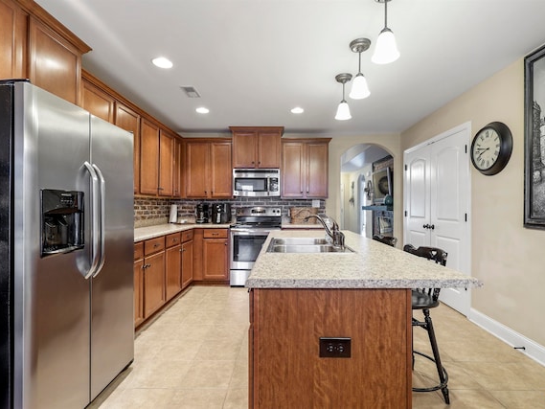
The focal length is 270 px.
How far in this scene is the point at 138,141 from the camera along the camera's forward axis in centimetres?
313

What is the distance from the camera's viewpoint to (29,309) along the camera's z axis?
1.19 meters

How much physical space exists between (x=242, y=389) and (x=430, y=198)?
10.3ft

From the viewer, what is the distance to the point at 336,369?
3.46 feet

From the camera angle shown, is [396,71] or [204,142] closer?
[396,71]

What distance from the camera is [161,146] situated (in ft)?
12.2

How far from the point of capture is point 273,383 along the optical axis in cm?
106

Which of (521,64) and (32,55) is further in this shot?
(521,64)

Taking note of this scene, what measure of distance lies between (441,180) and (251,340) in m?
3.21

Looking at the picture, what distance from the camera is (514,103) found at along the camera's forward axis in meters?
2.30

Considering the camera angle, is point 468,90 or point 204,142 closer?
point 468,90

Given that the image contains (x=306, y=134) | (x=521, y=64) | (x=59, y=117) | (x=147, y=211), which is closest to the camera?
(x=59, y=117)

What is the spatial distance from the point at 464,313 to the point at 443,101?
2407 mm

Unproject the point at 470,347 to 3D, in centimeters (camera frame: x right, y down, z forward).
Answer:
(167, 120, 227)

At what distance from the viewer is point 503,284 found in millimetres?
2398

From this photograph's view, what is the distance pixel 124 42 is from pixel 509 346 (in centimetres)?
394

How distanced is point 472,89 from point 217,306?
3.63 metres

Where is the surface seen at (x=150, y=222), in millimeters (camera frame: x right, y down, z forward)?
(-1750, 261, 3994)

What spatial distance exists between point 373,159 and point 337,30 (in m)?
5.22

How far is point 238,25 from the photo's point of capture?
1865 mm

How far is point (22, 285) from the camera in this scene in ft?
3.86

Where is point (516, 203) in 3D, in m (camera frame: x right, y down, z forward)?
(2.08, -0.01, 2.28)

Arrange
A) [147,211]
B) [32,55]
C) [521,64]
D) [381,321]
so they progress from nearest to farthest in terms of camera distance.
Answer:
1. [381,321]
2. [32,55]
3. [521,64]
4. [147,211]
